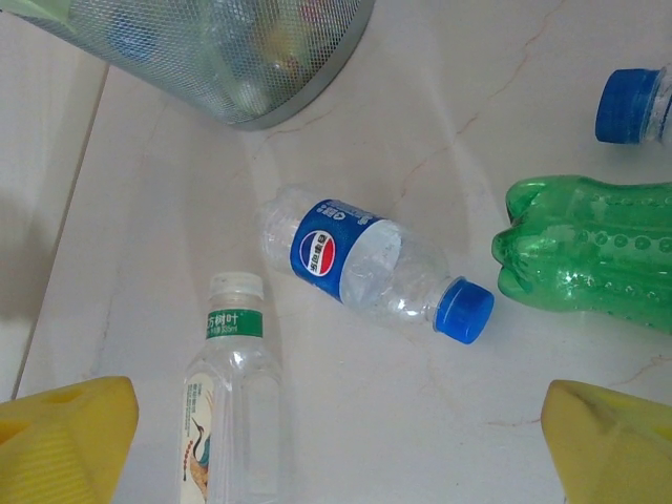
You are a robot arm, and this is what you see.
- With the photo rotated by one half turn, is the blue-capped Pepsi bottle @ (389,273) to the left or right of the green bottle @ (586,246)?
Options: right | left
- right
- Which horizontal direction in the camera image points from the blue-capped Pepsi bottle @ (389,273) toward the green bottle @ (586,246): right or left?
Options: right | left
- right
